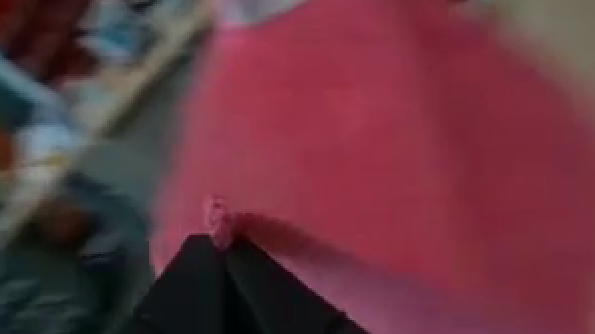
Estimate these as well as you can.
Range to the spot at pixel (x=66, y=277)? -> 3.34m
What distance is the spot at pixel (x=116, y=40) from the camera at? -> 2.41m
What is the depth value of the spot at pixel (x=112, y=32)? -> 2.41m
